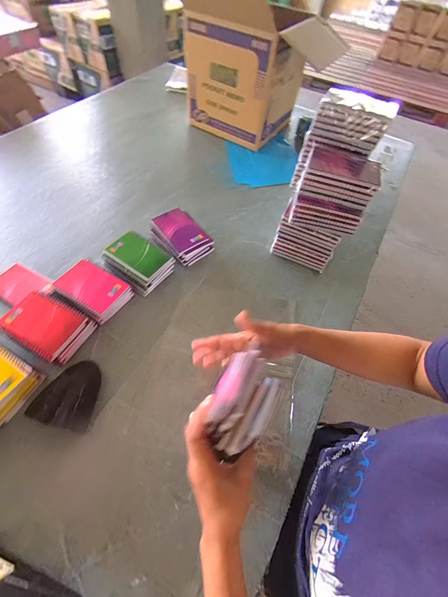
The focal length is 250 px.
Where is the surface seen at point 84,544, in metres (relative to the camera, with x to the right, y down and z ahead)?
(-0.190, 0.335, 0.345)

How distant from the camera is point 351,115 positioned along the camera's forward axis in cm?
46.1

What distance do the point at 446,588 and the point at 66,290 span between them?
60.6 cm

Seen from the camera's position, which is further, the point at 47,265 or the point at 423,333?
the point at 423,333

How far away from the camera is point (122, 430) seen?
0.414 meters

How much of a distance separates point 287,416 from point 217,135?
0.938 m

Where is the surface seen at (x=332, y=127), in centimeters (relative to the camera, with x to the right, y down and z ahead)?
(21.0, -33.0, 48.8)

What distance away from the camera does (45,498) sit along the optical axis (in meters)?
0.368

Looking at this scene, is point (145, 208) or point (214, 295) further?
point (145, 208)

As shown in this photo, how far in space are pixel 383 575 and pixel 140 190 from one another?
33.16 inches

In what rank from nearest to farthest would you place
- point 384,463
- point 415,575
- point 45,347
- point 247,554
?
point 415,575 → point 384,463 → point 247,554 → point 45,347

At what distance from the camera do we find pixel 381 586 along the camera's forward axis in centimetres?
18.8

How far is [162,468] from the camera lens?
0.398 meters

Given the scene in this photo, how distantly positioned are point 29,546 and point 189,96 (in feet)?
3.959

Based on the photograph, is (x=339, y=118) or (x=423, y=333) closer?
(x=339, y=118)

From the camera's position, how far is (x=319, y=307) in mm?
567

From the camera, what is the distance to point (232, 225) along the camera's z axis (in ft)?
2.257

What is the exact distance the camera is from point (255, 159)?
899 mm

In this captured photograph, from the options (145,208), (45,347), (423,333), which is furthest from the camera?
(423,333)

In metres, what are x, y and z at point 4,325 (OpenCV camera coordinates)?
(-0.394, 0.048, 0.455)

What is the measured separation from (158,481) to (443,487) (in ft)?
1.175

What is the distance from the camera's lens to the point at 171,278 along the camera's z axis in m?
0.573

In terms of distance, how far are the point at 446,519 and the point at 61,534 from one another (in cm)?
45.4
